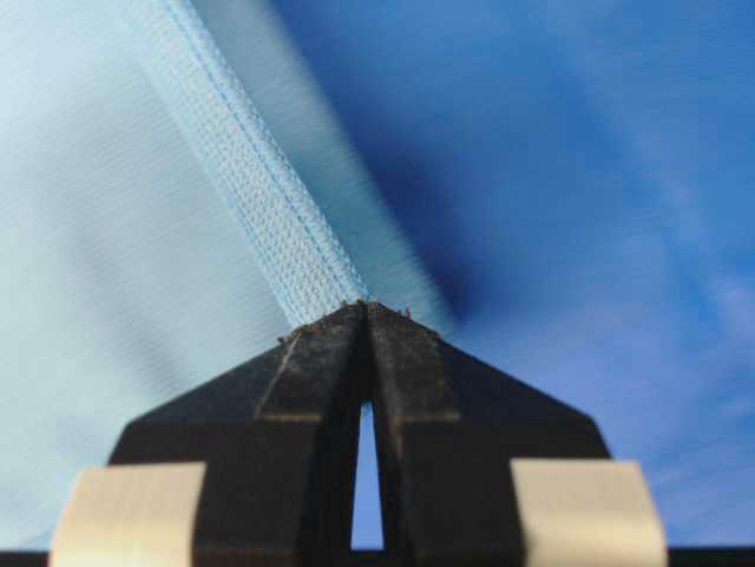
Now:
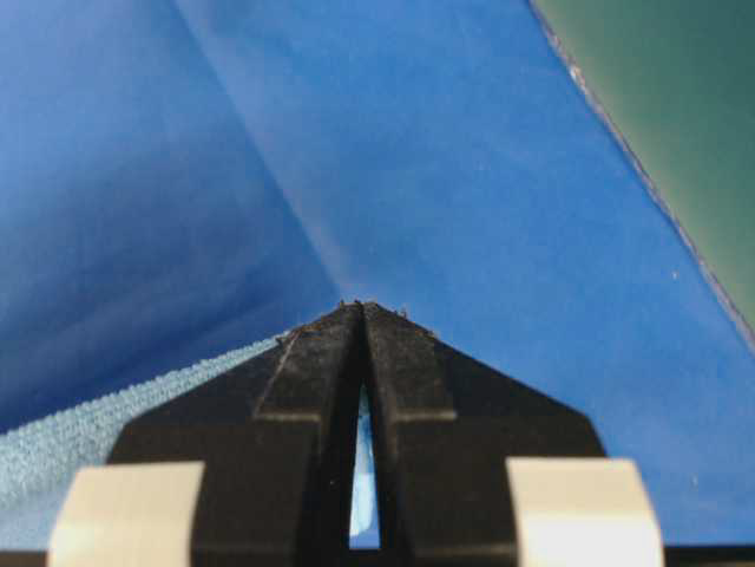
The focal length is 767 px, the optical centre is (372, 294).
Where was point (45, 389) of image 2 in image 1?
out of view
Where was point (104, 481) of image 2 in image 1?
on the gripper
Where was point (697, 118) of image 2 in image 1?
out of view
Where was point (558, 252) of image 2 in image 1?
out of view
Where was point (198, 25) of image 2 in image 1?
out of view
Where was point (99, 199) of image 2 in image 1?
out of view
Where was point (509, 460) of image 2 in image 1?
on the gripper
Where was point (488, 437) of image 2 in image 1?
on the gripper
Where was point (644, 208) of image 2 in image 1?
out of view
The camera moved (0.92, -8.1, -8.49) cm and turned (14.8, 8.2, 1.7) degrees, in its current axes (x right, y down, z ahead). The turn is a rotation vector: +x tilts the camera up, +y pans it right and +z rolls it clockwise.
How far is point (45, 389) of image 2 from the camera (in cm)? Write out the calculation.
Match in image 1: out of view, so can't triangulate
Estimated depth ≈ 30.0 cm
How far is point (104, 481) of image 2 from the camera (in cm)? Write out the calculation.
Match in image 1: it moves with the camera, so can't triangulate
Estimated depth ≈ 7.3 cm
